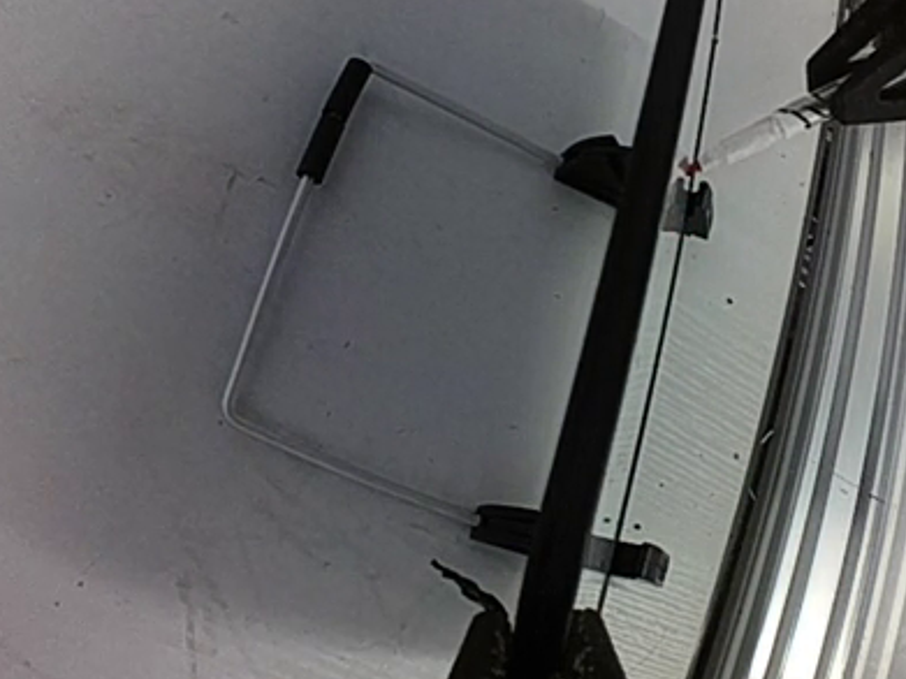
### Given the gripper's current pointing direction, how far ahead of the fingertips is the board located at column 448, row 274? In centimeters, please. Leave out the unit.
20.6

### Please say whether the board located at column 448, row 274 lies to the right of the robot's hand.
no

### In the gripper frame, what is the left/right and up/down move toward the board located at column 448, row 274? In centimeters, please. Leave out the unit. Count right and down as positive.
(-3.8, 5.7)

